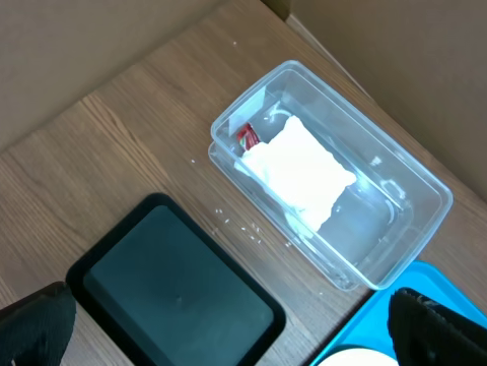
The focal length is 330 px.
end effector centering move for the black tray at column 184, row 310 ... left: 7.2 centimeters, then down: 30.2 centimeters
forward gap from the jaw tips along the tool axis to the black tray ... 27.8 centimeters
